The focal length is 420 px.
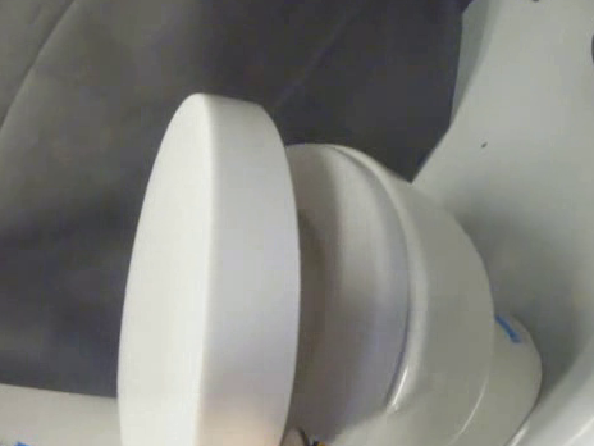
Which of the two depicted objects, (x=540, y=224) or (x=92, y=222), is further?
(x=92, y=222)

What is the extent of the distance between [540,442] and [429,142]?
0.644m

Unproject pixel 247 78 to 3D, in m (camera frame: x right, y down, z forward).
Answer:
(-0.074, -0.260, 0.616)

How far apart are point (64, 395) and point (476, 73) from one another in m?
0.992

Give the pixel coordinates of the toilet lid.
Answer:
(208, 306)

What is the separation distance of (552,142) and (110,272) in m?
0.785

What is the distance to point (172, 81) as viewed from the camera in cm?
57.8

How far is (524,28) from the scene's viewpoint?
27.17 inches

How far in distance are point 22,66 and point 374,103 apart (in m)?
0.578

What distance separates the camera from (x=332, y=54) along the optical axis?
0.645m

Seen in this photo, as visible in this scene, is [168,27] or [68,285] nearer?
[168,27]

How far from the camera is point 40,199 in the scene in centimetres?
58.9

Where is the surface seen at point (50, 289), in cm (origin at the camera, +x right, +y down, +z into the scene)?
(-45.5, 12.0, 67.1)

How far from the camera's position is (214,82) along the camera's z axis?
601 mm

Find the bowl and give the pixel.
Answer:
[438, 332]

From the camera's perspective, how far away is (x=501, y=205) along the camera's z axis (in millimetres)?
609

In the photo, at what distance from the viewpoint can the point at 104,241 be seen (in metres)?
0.670

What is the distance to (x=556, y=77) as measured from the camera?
0.586m

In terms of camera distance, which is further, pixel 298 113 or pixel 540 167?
pixel 298 113
